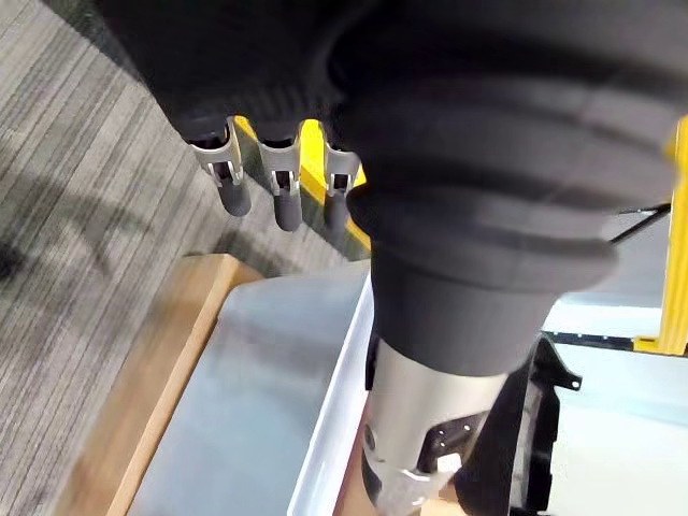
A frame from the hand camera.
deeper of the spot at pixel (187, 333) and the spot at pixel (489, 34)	The spot at pixel (187, 333).
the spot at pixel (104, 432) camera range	48 centimetres.
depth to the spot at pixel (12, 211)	45 centimetres.
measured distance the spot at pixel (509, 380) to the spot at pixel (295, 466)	17 centimetres.
